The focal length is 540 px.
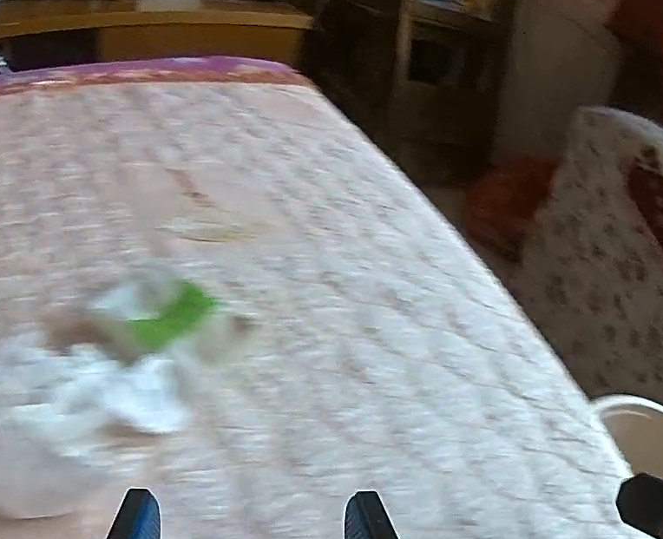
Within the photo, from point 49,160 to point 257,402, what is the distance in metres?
0.29

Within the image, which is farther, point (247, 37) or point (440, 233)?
point (247, 37)

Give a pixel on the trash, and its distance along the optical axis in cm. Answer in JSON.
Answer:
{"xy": [15, 368], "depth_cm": 17.4}

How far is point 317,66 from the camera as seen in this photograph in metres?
1.65

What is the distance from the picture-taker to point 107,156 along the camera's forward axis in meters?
0.40

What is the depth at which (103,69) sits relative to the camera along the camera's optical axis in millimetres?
587

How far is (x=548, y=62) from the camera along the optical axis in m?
1.46

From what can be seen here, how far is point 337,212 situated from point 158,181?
13.3cm

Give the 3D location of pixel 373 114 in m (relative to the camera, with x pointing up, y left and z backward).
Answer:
(0.425, -0.122, -1.416)

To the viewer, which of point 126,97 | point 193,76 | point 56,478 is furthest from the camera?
point 193,76

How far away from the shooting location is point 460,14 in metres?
1.34

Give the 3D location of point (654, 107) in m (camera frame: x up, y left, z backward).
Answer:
(0.508, -0.931, -1.288)

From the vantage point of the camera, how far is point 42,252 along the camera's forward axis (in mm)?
291

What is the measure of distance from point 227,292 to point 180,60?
481 mm

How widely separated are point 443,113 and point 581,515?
1.32 m

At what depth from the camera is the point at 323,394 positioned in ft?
0.82

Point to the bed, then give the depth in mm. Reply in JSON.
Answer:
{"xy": [344, 299], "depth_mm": 312}

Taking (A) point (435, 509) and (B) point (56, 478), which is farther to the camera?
(A) point (435, 509)

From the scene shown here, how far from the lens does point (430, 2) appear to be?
1.30 metres
